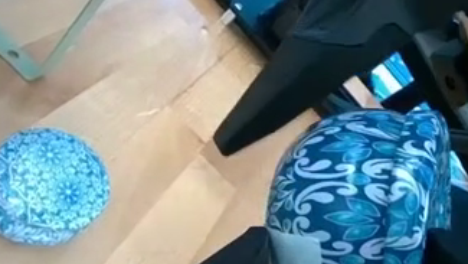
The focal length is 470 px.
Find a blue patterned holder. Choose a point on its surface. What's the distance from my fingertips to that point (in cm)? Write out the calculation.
Where the fingertips would meet: pixel (345, 247), depth ≈ 11.0 cm
Blue patterned holder: pixel (43, 181), depth ≈ 24.4 cm
Ahead = object depth − fingertip depth = 24.4 − 11.0 = 13.4 cm
Right of the fingertips ≈ -14.6 cm
Down from the fingertips ≈ -1.1 cm
Distance = √(ahead² + right² + down²) = √(13.4² + (-14.6)² + (-1.1)²) = 19.8 cm
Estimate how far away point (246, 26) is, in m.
0.521
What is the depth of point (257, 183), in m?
0.434
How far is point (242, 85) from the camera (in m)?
0.493
